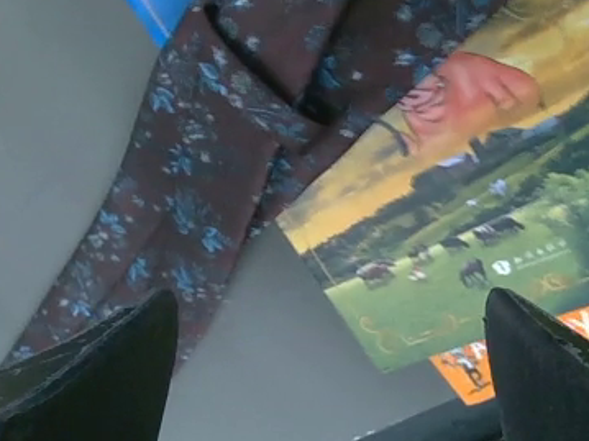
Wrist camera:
| sensor-to-pixel (x=371, y=176) distance | 203 mm. |
| distance between pixel (x=371, y=176) and pixel (x=36, y=417) | 139 mm. |
| pixel (x=415, y=409) distance from lens | 281 mm. |
